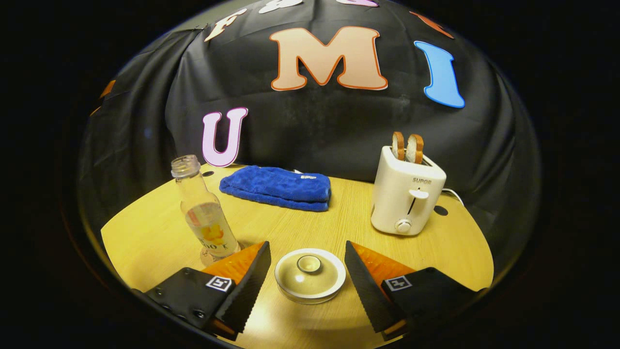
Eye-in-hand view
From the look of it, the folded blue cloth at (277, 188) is 17.2 inches from the camera.
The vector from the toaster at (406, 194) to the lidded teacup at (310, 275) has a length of 8.6 inches.
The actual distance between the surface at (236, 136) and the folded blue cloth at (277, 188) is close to 14.1 inches.
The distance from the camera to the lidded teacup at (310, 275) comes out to 6.0 inches.
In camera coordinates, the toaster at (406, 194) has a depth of 9.5 inches.
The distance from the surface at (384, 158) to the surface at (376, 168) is 8.6 inches.
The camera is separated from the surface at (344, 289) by 7.0 inches.
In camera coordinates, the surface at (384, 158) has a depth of 12.4 inches.
